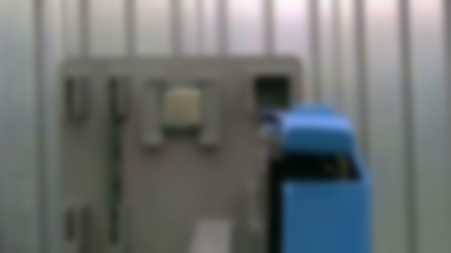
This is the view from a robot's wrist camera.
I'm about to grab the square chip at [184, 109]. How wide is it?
32 mm
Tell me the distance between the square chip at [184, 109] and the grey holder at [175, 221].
96 mm
